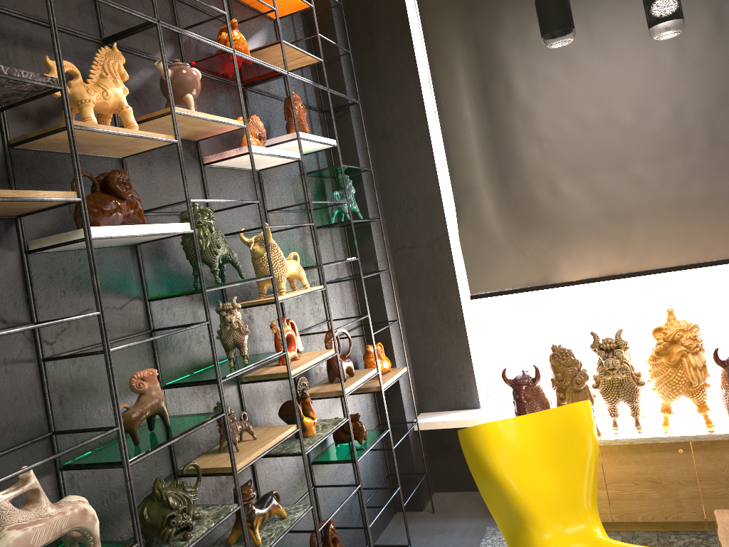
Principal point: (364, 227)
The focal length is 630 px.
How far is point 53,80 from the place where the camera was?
72.6 inches

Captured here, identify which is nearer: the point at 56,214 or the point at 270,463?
the point at 56,214

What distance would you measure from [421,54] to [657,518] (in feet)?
10.6

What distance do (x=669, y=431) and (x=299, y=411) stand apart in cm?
198

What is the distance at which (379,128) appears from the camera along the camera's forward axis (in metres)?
4.49

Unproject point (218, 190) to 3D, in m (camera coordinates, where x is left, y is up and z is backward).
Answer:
(0.69, 0.18, -2.97)

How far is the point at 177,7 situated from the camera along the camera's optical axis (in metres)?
2.94

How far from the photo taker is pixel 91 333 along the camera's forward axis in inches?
84.0

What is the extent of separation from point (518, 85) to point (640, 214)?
3.67 feet

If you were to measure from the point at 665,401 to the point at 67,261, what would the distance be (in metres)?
2.94

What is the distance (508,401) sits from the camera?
4.34 m

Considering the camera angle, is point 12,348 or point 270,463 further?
point 270,463

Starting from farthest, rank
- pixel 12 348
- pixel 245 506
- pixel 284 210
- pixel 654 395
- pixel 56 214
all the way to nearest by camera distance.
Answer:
pixel 654 395 > pixel 284 210 > pixel 245 506 > pixel 56 214 > pixel 12 348

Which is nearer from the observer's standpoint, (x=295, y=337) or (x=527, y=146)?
(x=295, y=337)

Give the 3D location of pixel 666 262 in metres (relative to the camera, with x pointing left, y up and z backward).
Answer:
(-1.84, -0.21, -3.84)

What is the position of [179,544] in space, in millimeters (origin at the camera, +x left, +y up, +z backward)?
(592, -1010, -2010)

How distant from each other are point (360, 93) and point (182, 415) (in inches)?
110

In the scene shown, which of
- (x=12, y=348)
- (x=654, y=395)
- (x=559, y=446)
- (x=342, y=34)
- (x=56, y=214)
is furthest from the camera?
(x=342, y=34)

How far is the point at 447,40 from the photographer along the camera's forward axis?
429 cm

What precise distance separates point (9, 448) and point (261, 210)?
1.33 metres

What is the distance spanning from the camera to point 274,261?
2917mm

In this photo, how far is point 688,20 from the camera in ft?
12.3

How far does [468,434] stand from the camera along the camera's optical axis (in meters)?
2.89
